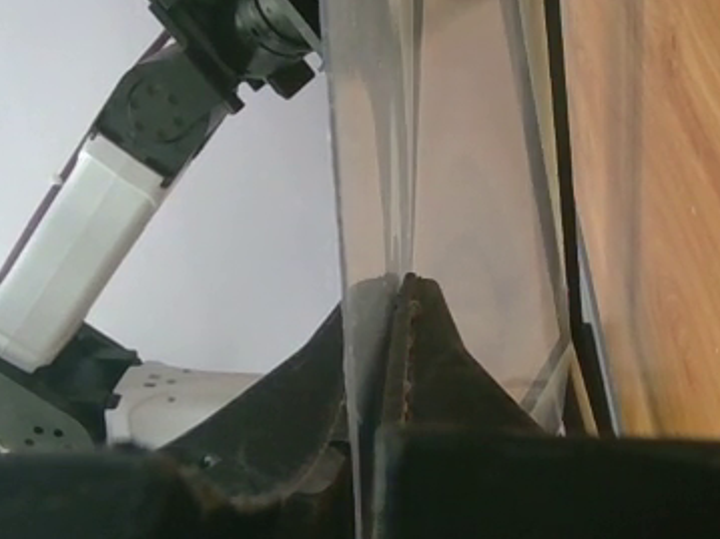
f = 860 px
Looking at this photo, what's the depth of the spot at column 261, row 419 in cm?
9 centimetres, roughly.

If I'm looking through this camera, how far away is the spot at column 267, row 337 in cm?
98 centimetres from the camera.

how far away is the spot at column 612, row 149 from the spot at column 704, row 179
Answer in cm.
That's roughly 21 centimetres.

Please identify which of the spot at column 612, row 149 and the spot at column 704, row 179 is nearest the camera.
It looks like the spot at column 704, row 179 is nearer.

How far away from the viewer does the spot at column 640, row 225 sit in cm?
The camera is 39 centimetres from the spot at column 640, row 225.

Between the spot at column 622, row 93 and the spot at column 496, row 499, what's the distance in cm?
About 41 centimetres apart.

